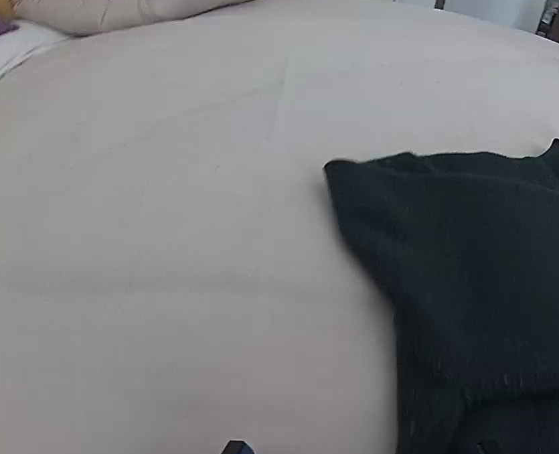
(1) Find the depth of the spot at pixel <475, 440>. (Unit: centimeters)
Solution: Around 11.3 cm.
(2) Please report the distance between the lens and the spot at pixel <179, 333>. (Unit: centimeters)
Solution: I'd say 16.6 cm.
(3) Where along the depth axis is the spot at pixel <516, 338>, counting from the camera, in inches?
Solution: 5.6 in.
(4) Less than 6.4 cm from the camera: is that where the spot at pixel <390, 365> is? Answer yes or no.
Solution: no
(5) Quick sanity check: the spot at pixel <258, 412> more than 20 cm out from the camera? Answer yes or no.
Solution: no
